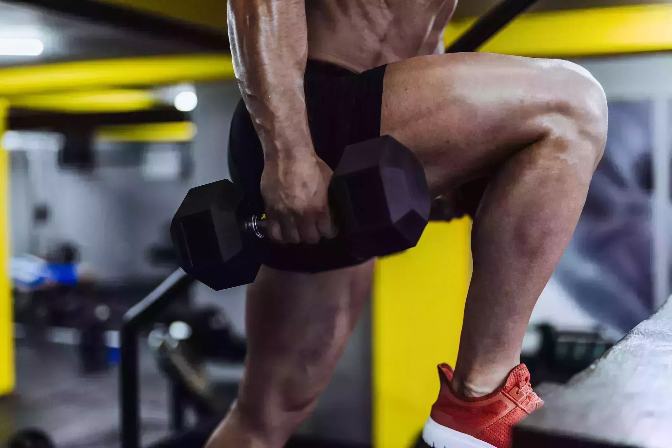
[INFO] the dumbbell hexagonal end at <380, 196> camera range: 101 cm
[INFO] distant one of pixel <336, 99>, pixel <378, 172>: pixel <336, 99>
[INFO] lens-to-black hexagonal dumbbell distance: 103 cm
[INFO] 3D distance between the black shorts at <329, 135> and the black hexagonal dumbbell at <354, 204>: 18 cm
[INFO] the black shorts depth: 118 cm
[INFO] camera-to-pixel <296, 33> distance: 115 cm
